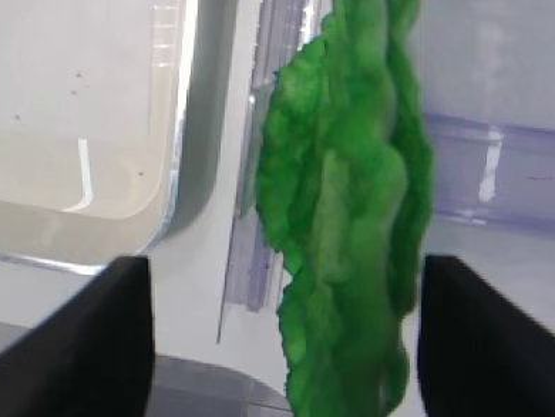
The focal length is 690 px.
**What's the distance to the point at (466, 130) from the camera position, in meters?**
0.224m

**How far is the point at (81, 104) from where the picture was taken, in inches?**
9.3in

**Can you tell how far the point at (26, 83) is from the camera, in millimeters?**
237mm

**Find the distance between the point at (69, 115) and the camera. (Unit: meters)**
0.239m

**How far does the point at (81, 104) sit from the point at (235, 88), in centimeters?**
5.3cm

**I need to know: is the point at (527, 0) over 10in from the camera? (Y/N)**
N

